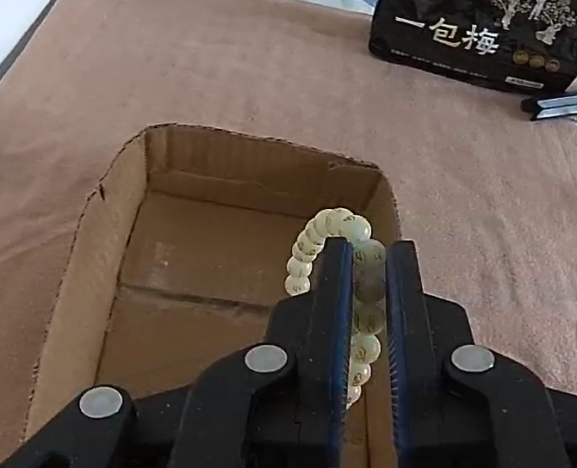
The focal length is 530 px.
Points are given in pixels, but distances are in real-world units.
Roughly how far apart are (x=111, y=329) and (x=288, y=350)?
243mm

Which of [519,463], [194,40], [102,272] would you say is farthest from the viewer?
[194,40]

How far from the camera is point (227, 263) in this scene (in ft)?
1.129

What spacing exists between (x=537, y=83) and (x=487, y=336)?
326 mm

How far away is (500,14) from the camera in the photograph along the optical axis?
0.477 meters

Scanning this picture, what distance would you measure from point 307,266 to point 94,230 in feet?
0.635

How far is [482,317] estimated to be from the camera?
13.92 inches

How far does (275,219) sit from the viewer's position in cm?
37.4

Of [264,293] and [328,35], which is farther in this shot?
[328,35]

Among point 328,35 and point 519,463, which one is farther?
point 328,35

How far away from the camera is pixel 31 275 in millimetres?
316

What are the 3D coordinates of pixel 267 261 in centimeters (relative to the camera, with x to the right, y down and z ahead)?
(-1.4, 1.9, 35.1)

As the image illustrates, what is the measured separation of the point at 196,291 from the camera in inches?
12.87

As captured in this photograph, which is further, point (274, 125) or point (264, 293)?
point (274, 125)

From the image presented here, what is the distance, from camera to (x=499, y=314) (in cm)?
35.8

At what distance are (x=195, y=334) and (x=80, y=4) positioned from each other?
0.379 m

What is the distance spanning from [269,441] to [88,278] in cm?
23.2

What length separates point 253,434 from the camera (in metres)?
0.076

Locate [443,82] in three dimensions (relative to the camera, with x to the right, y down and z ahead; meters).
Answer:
(0.164, -0.160, 0.532)

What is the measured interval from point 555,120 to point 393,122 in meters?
0.202

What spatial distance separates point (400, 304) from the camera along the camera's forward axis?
10.0cm

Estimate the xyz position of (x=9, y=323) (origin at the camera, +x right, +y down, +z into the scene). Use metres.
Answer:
(-0.171, 0.063, 0.293)

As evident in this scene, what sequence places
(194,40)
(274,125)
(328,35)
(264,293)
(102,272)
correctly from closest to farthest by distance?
(102,272), (264,293), (274,125), (194,40), (328,35)
